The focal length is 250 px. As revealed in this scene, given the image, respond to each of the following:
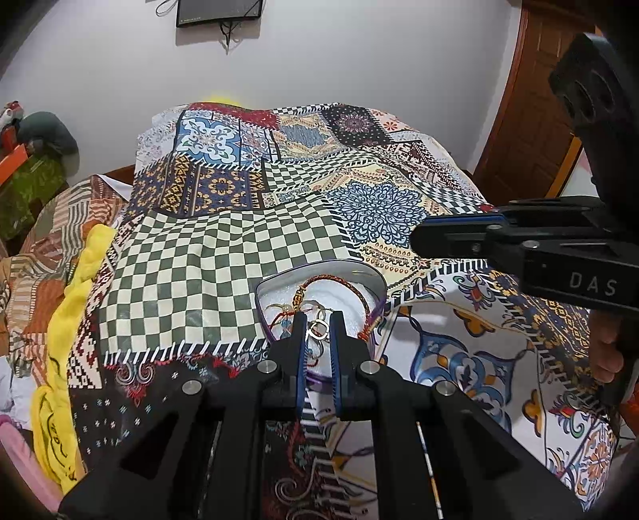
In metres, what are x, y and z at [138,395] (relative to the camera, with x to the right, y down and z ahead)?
(-0.145, 0.110, 0.133)

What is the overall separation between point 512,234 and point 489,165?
2.200 m

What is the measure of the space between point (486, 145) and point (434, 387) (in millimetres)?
2310

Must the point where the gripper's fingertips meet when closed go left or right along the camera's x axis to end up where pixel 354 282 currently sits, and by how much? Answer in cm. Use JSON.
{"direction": "right", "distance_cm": 2.7}

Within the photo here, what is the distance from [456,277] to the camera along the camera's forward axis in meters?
0.204

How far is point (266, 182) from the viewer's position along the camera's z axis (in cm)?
39.3

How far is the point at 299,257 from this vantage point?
241 millimetres

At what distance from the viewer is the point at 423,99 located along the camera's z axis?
4.249ft

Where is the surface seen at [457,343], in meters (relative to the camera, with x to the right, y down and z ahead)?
(0.100, 0.062, 0.151)

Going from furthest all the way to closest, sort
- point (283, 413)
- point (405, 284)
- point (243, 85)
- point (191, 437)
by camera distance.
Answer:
point (243, 85), point (405, 284), point (283, 413), point (191, 437)

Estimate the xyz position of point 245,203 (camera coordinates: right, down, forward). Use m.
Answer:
(-0.109, -0.078, 0.338)

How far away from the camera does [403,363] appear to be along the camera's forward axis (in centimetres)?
15.6

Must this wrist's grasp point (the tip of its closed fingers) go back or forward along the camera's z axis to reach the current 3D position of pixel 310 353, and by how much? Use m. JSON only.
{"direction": "forward", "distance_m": 0.023}

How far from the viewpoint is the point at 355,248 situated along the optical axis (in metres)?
0.252

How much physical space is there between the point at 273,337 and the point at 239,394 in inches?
3.76

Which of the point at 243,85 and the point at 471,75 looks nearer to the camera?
the point at 243,85

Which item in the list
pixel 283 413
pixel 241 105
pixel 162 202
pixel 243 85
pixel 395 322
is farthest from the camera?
pixel 241 105

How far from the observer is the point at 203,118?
40.1 cm

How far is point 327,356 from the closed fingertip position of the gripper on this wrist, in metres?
0.036

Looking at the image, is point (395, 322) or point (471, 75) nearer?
point (395, 322)

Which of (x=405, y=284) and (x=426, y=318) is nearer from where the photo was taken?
(x=426, y=318)

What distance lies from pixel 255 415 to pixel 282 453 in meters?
0.102

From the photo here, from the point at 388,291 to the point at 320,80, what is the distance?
1.306 metres

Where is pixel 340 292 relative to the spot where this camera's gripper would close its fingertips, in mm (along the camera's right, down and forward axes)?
(16, -8, 57)

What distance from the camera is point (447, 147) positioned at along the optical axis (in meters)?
1.662

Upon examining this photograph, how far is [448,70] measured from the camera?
113.9 cm

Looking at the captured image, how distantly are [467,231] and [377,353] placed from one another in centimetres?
11.7
